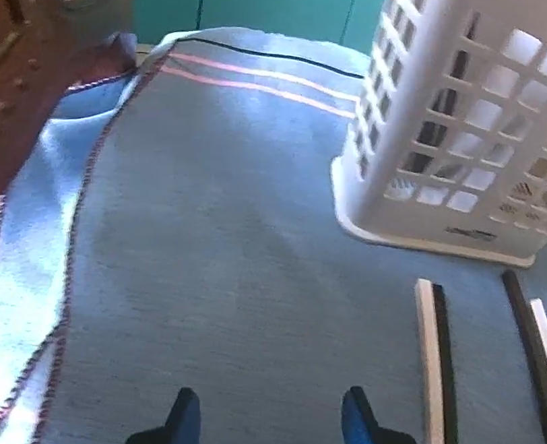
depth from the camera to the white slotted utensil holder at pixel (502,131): 155 millimeters.
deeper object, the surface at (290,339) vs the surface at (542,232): The surface at (542,232).
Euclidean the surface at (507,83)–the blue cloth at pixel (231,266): 137 millimeters.
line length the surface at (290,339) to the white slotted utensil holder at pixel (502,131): 126 millimeters.
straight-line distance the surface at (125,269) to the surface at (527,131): 177 millimeters.
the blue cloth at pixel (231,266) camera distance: 176 millimeters.
